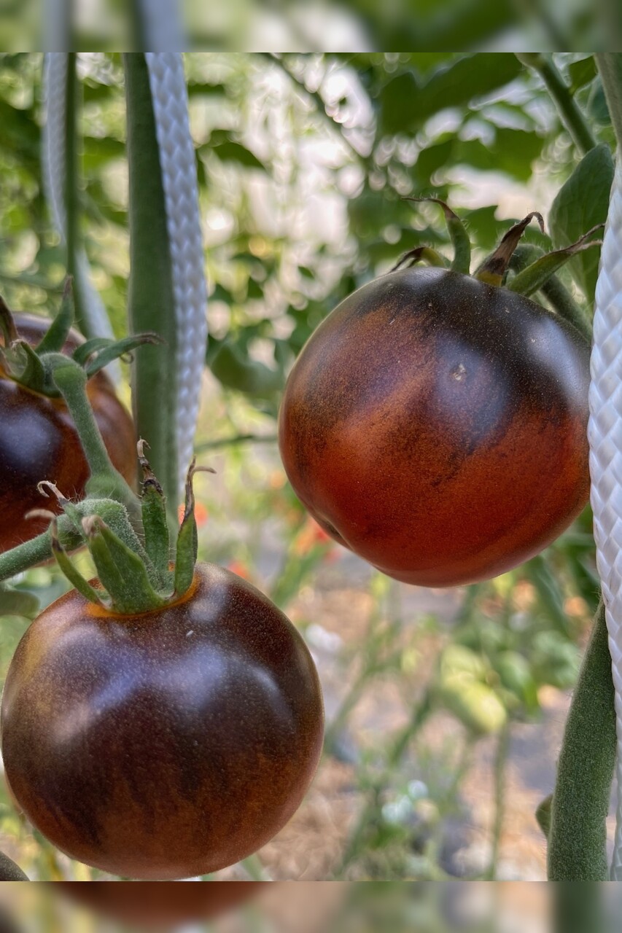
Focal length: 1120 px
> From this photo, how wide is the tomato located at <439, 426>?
6.2 centimeters wide.
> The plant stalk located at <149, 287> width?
Close to 0.9 centimeters.
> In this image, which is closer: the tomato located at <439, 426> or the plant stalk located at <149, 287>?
The tomato sits closer.
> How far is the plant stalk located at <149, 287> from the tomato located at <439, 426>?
8.2 centimeters or so.
